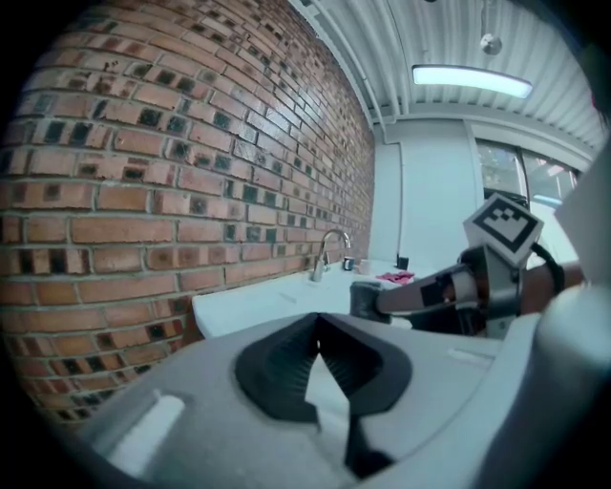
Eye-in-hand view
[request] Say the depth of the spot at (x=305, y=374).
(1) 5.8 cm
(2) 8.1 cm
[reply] (2) 8.1 cm
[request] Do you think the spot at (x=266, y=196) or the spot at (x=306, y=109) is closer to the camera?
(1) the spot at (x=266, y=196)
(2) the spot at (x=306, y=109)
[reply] (1) the spot at (x=266, y=196)
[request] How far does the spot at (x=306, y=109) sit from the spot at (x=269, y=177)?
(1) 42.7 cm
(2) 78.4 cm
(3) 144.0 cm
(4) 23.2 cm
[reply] (1) 42.7 cm
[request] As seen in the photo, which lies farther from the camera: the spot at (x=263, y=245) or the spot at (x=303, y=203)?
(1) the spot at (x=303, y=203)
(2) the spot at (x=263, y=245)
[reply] (1) the spot at (x=303, y=203)
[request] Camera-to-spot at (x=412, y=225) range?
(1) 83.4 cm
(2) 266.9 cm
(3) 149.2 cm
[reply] (3) 149.2 cm
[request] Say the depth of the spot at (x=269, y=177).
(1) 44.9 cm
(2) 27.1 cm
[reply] (1) 44.9 cm
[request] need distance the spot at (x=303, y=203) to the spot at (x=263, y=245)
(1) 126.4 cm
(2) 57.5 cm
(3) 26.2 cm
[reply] (3) 26.2 cm
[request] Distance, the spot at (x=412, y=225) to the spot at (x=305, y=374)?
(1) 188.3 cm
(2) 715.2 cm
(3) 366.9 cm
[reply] (1) 188.3 cm
